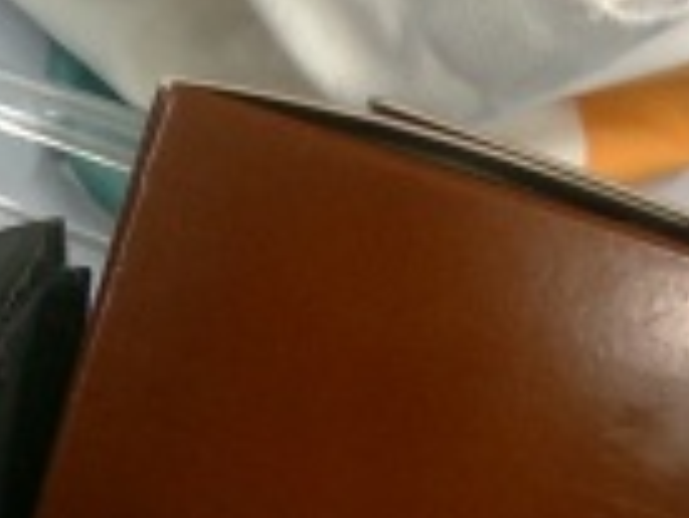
> Say the depth of the spot at pixel (x=389, y=82).
15.6 cm
> Are the camera and the spot at pixel (x=364, y=203) more than 5 cm apart? (yes/no)
yes
> the depth at the spot at pixel (x=455, y=490)?
7.5 cm
> Checking: how far is the spot at pixel (x=636, y=485) from my camera right now?
7.5 cm
> Estimate the distance between the camera and the spot at pixel (x=133, y=264).
7.5 cm
> How far is the spot at pixel (x=455, y=490) to the spot at pixel (x=133, y=264)?
2.7 cm
> From this vantage point, how far off is the spot at pixel (x=455, y=238)?
7.4 cm
